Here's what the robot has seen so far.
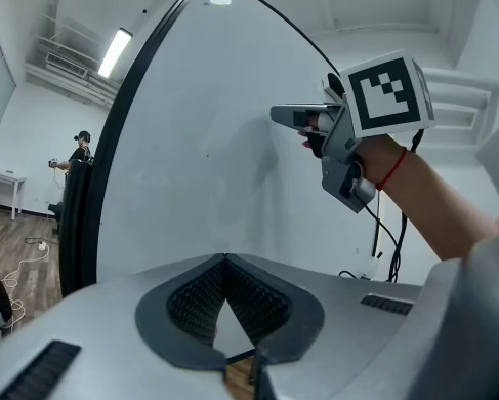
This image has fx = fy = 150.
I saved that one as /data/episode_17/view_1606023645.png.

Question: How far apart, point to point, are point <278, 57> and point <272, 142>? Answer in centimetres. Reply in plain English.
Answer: A string stretched from point <278, 57> to point <272, 142> would measure 22.5 cm.

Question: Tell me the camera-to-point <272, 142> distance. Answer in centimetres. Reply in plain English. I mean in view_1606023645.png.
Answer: Point <272, 142> is at a depth of 25.9 cm.

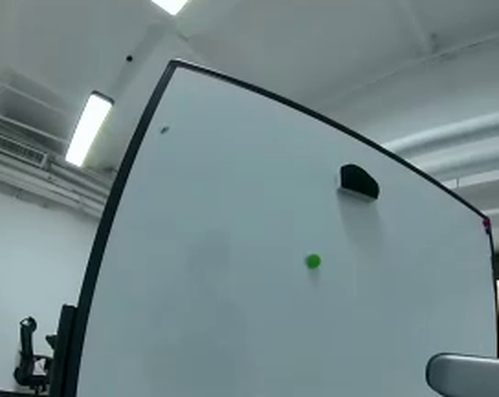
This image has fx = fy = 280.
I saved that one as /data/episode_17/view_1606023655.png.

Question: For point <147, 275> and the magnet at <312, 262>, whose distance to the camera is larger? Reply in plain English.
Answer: Looking at point <147, 275> and the magnet at <312, 262>, the one further back is the magnet at <312, 262>.

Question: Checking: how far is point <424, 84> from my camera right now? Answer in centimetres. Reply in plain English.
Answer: The z-distance from the camera to point <424, 84> is 179.6 cm.

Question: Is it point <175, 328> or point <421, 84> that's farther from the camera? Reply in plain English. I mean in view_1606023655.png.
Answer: Of point <175, 328> and point <421, 84>, the one sitting further away is point <421, 84>.

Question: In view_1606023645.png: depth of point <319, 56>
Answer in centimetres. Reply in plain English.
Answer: Point <319, 56> has a depth from the camera of 40.3 cm.

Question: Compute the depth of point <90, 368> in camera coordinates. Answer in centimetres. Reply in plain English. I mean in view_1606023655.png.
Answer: Point <90, 368> is at a depth of 34.3 cm.

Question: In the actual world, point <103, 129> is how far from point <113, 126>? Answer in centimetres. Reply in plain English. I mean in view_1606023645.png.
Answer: In the real scene, point <103, 129> and point <113, 126> are separated by 1.1 cm, point to point.

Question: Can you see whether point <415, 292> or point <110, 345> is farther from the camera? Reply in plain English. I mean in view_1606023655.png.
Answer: Given point <415, 292> and point <110, 345>, the farther one from the lens is point <415, 292>.

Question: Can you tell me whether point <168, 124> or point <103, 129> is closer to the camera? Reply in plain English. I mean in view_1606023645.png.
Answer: In the depth comparison of point <168, 124> and point <103, 129>, the closer one is point <103, 129>.

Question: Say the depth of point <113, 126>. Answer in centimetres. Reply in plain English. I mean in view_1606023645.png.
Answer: The z-distance from the camera to point <113, 126> is 11.6 cm.

